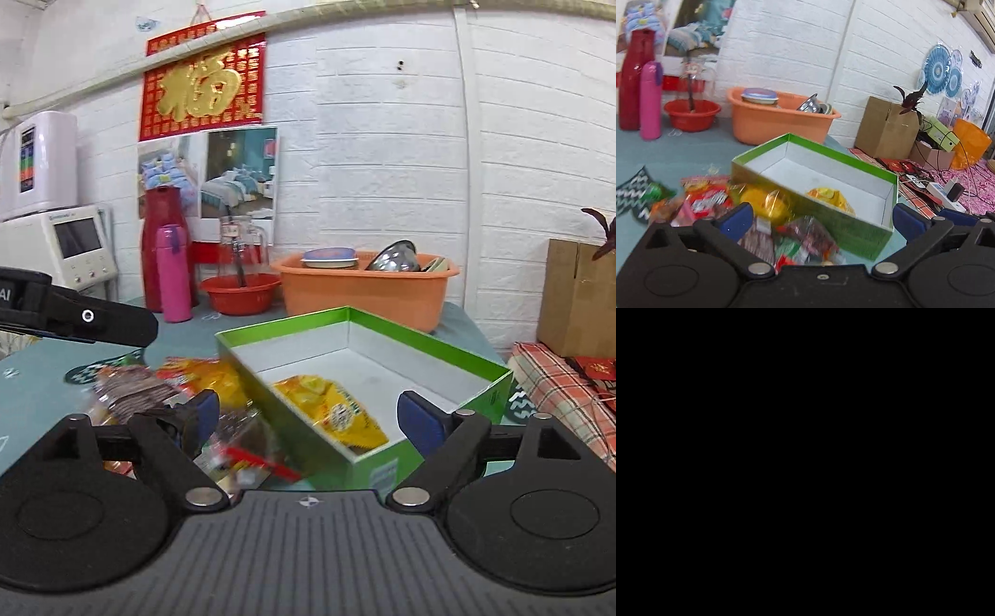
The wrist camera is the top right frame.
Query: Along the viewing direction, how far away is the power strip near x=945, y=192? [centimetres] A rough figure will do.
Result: approximately 71 centimetres
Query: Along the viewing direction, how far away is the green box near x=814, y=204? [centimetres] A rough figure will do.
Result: approximately 31 centimetres
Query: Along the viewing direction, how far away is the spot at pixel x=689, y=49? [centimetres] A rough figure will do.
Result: approximately 57 centimetres
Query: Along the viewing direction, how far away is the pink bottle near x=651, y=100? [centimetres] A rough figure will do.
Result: approximately 43 centimetres
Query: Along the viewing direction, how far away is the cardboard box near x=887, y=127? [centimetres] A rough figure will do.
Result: approximately 88 centimetres
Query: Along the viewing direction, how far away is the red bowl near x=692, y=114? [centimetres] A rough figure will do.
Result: approximately 53 centimetres
